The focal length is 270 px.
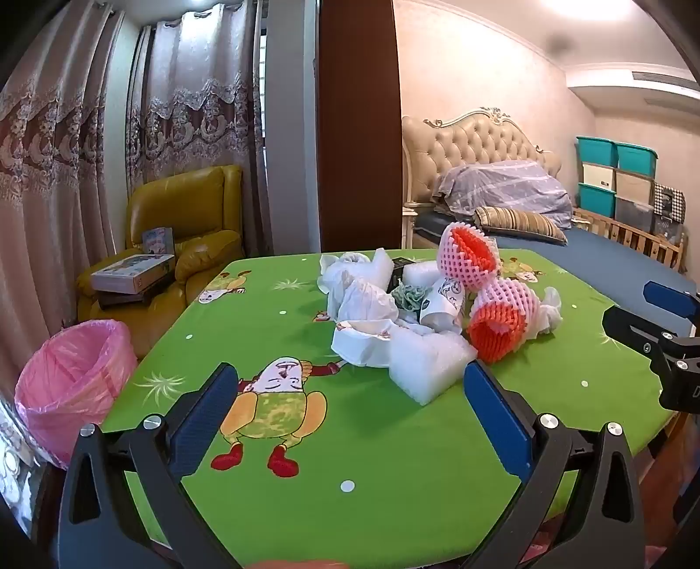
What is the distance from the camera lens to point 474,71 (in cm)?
173.4

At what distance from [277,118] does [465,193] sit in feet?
4.178

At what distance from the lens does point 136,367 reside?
26.8 centimetres

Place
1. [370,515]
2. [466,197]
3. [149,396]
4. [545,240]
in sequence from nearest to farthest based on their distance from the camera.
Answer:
[370,515]
[149,396]
[545,240]
[466,197]

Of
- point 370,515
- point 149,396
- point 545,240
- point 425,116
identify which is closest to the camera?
point 370,515

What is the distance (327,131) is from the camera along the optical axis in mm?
715

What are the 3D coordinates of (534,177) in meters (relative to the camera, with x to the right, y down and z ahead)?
(1.415, -0.864, 1.620)

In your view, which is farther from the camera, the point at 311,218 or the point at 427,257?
the point at 311,218

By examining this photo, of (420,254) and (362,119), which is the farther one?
(362,119)

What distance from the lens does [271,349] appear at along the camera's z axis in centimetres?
30.4

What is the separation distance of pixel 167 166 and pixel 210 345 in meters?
1.859

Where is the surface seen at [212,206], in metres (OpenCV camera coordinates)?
(-0.809, -0.473, 1.354)

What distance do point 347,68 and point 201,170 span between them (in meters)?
1.165

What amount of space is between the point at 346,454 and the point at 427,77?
252.1 centimetres

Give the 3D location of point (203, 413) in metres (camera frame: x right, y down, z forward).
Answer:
(-0.052, 0.043, 0.076)

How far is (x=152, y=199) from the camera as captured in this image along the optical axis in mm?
1245

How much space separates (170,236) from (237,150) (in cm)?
73.7

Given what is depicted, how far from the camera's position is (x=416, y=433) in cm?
19.4

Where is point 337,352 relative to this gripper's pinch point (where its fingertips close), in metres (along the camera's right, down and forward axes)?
(-0.016, 0.032, 0.145)

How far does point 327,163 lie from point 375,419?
0.740 meters

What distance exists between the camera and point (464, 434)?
0.186m

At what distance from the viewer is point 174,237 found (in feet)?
4.356

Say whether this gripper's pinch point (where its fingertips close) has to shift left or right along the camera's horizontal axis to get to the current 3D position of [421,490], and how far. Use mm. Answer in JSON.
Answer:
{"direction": "right", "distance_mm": 49}

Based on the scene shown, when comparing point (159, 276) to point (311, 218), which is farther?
point (311, 218)

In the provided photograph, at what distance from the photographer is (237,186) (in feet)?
4.799

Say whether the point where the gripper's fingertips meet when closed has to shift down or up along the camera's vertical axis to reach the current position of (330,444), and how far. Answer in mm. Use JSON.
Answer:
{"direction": "down", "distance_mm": 89}

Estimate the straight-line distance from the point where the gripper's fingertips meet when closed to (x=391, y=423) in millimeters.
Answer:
114
